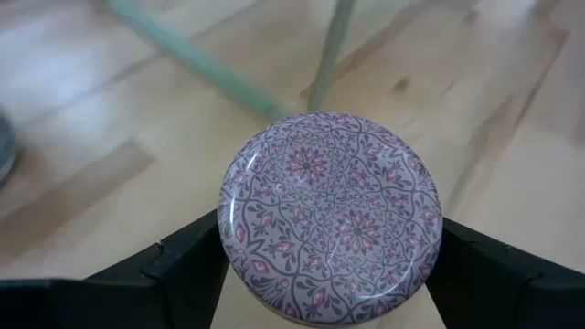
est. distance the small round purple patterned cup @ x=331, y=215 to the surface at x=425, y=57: 25.5 cm.
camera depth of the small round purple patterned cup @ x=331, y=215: 7.6 cm.
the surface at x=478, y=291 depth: 7.1 cm.
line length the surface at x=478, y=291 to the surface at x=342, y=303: 3.4 cm.
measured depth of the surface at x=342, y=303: 6.8 cm.
